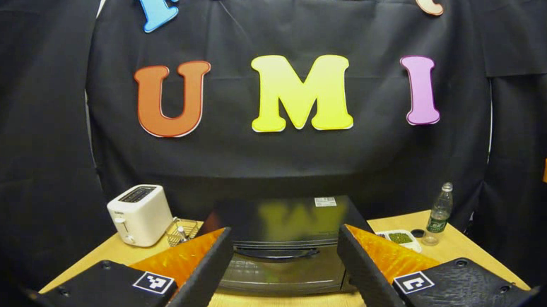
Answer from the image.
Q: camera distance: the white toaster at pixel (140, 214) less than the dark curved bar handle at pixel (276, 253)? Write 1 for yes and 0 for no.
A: 0
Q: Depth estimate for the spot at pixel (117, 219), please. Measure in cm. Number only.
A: 46.8
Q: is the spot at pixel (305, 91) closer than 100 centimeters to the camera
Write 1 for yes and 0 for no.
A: 1
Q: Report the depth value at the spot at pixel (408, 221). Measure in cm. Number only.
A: 59.5
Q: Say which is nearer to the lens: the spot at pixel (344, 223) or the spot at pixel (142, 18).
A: spot at pixel (344, 223)
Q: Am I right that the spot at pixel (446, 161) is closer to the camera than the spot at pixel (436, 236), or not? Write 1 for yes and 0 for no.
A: 0
